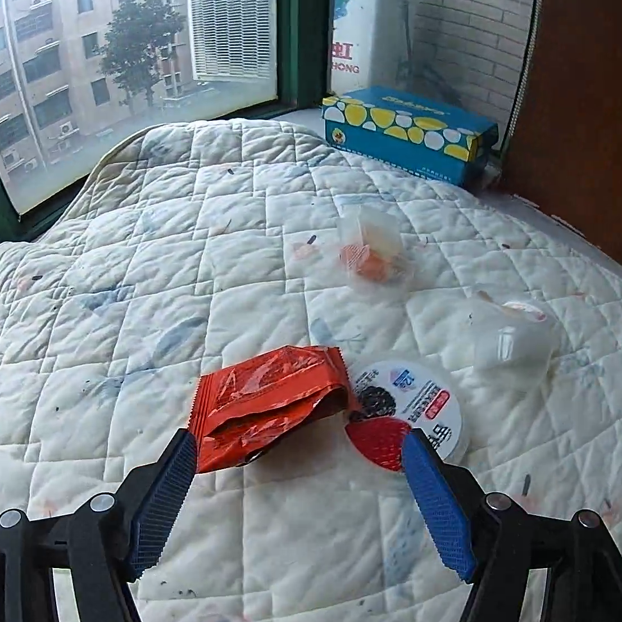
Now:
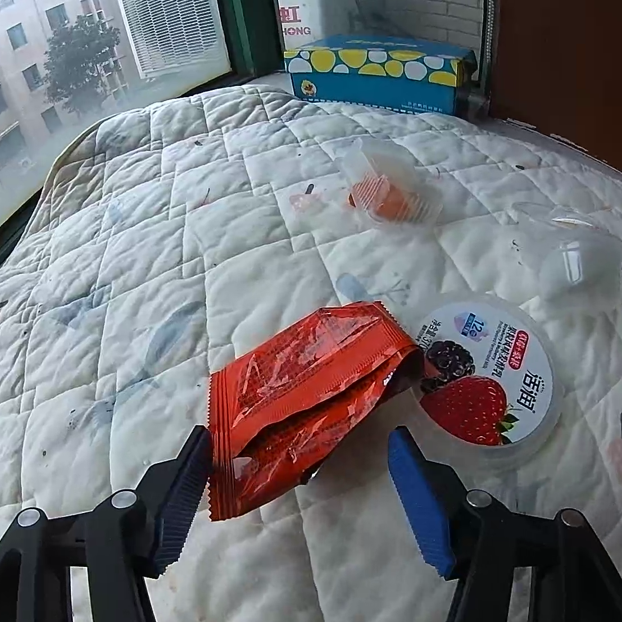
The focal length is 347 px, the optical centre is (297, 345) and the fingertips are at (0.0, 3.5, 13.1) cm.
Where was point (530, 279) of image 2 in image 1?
[472, 350]
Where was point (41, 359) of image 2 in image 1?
[65, 333]
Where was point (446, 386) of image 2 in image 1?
[368, 420]
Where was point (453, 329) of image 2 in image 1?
[387, 379]
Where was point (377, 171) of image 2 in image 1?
[364, 240]
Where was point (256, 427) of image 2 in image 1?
[223, 418]
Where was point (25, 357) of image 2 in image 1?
[51, 329]
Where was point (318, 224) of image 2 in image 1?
[310, 272]
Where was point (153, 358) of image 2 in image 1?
[159, 355]
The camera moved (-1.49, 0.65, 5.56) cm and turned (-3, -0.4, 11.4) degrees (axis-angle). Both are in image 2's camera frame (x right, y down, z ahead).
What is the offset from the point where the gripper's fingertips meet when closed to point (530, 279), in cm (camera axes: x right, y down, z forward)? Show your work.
Match in image 1: (472, 350)
Lens distortion: too large to triangulate
Depth: about 18.1 cm
Right of the camera: about 14.8 cm
Down from the camera: about -4.2 cm
From the fingertips = (right, down, depth) - fingertips = (14.8, -4.2, 18.1) - (0.0, 3.5, 13.1) = (14.8, -7.7, 5.0) cm
Between the fingers? no
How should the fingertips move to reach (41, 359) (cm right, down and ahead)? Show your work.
Match in image 1: (65, 333)
Lens distortion: too large to triangulate
Depth: about 19.8 cm
Right of the camera: about -18.3 cm
Down from the camera: about 1.0 cm
From the fingertips = (right, down, depth) - fingertips = (-18.3, 1.0, 19.8) - (0.0, 3.5, 13.1) = (-18.3, -2.5, 6.7) cm
Between the fingers? no
